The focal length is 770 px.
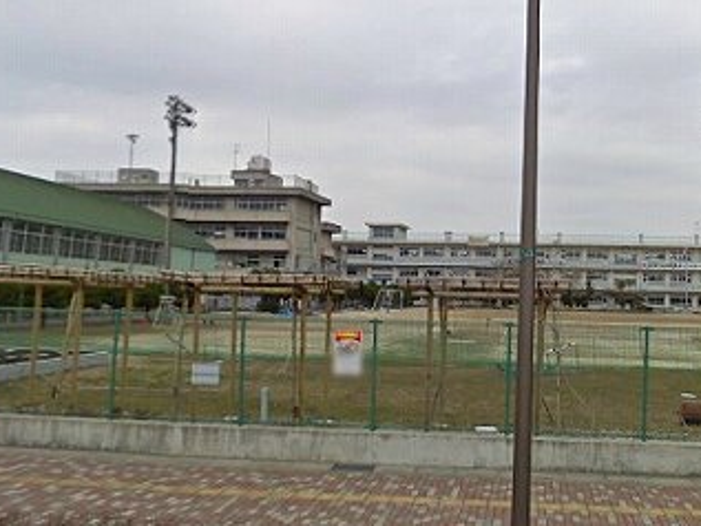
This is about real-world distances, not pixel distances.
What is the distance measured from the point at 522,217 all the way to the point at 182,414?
8524 mm

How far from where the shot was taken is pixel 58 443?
10732 millimetres

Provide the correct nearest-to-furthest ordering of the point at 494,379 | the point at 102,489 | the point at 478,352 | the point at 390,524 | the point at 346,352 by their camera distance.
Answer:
the point at 390,524, the point at 102,489, the point at 346,352, the point at 494,379, the point at 478,352

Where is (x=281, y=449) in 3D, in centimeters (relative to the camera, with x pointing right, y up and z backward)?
(-84, -237, -1000)

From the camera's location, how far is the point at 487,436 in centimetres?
950

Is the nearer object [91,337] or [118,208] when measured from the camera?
[91,337]

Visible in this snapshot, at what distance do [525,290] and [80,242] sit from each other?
53.7m

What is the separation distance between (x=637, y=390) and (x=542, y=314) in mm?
5481

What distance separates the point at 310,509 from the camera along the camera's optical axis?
7694mm

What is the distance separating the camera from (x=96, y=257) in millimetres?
56919

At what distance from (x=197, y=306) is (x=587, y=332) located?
1411 centimetres

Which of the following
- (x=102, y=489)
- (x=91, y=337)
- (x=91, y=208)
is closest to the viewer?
(x=102, y=489)

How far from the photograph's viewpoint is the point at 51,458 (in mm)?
10220

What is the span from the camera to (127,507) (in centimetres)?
782

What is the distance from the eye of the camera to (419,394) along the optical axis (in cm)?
1507

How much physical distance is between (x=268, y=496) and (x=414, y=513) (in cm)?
165

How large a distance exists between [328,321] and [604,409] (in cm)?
519

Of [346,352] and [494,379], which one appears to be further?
[494,379]

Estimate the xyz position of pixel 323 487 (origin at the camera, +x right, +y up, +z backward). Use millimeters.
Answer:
(-271, -2467, -8595)

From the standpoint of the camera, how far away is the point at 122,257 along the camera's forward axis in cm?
6109

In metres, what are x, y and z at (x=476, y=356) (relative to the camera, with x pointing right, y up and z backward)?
(3.93, -2.92, -23.62)

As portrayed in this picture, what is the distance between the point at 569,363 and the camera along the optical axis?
813 inches

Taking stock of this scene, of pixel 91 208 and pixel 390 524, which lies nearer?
pixel 390 524
